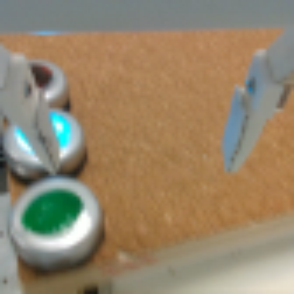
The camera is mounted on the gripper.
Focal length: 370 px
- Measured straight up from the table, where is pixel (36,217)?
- 3.7 cm
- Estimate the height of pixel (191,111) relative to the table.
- 0.0 cm
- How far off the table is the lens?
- 28.3 cm
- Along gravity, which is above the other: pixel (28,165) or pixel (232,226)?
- Pixel (28,165)
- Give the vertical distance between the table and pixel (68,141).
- 3.7 cm
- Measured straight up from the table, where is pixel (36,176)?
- 2.2 cm
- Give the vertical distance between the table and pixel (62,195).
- 3.7 cm
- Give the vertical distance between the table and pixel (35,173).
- 2.5 cm
